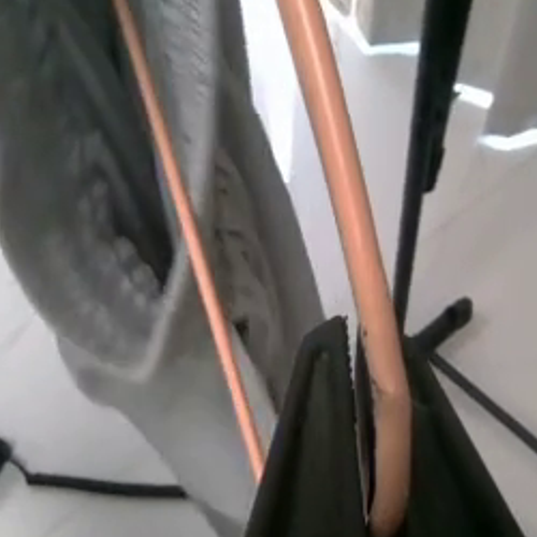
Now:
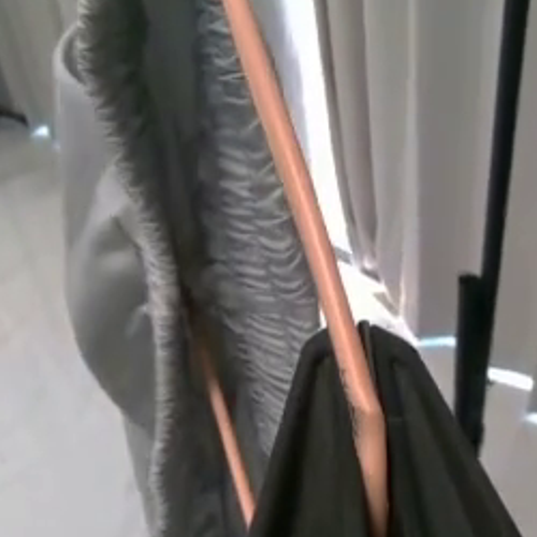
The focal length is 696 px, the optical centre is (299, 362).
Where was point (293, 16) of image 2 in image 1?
out of view
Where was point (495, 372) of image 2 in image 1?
[455, 87]
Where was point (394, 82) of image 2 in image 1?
out of view
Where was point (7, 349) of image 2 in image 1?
out of view
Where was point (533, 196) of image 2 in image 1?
out of view
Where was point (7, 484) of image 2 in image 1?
out of view
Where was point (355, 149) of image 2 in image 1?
out of view
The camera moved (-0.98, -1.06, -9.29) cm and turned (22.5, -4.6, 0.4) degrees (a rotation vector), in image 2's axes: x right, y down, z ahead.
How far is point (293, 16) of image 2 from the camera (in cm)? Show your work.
Match in image 1: out of view, so can't triangulate
Depth ≈ 177.5 cm
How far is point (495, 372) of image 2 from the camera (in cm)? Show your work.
Match in image 1: (455, 87)
Lens distortion: small
Corrected for the turn = (455, 87) rotated by (-22.5, 4.6, -0.4) degrees = (501, 370)
Parallax in x = 501 - 495 = 6 px, too small to triangulate
Depth ≈ 175.2 cm
